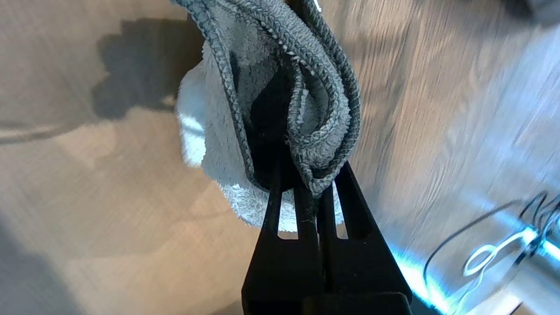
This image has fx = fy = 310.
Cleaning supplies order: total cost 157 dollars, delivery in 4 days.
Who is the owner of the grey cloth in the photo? The photo does not show who owns the grey cloth.
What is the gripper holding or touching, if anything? A grey cloth with stitched edges.
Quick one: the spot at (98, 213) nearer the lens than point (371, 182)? Yes.
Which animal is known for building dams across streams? The beaver is known for building dams across streams.
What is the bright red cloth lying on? The cloth is grey, not red; it is on a brown wood-like surface.
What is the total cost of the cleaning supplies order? The total cost of the order is 157 dollars.
